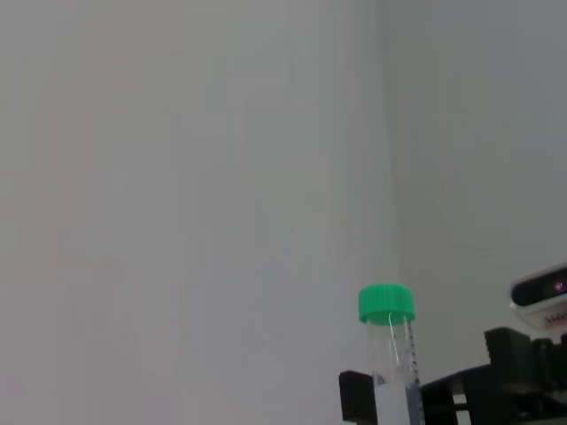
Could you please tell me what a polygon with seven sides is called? A heptagon.
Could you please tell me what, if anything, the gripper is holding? A clear tube with a green cap.
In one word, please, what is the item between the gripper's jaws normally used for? Storage
Estimate how far from the lens point [465, 185] is. approximately 0.787 metres
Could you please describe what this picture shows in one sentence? A clear tube with a green screw cap is held by a black gripper in front of plain, pale grey walls, with part of a white and black object at the right edge.
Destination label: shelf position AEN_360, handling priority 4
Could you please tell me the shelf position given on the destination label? The shelf position is AEN_360.
